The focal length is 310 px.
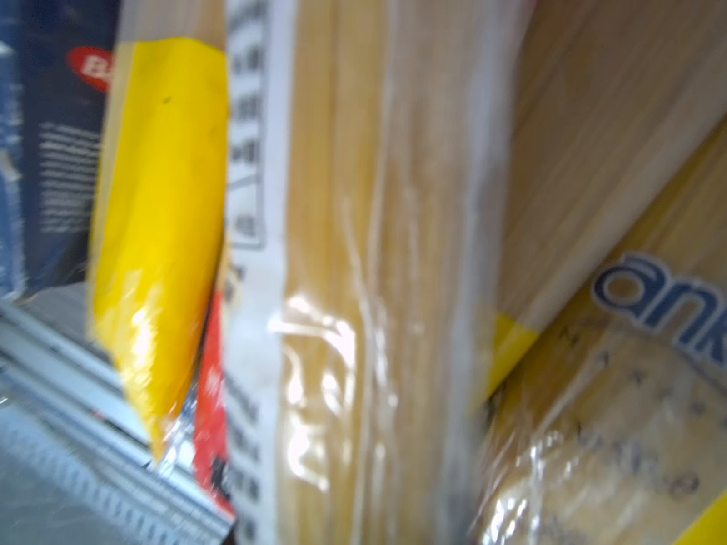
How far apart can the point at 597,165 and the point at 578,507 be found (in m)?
0.100

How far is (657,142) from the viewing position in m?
0.086

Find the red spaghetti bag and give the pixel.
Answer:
(211, 409)

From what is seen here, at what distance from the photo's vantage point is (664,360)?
0.093 m

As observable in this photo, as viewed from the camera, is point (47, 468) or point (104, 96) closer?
point (104, 96)

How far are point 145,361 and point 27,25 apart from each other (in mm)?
121

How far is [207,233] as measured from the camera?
0.109 metres

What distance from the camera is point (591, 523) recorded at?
0.104 metres

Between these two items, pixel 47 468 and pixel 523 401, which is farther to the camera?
pixel 47 468

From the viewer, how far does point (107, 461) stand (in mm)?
222

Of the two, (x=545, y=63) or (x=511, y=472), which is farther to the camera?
(x=511, y=472)

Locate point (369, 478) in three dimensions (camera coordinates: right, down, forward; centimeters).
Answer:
(0.1, 3.6, 5.7)

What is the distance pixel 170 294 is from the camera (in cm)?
10.9

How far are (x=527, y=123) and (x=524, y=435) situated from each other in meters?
0.092

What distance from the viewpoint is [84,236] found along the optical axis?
13.5 cm

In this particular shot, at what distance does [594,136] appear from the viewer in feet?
0.288

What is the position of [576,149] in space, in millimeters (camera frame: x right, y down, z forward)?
(59, -32, 89)

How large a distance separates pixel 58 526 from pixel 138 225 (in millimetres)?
328
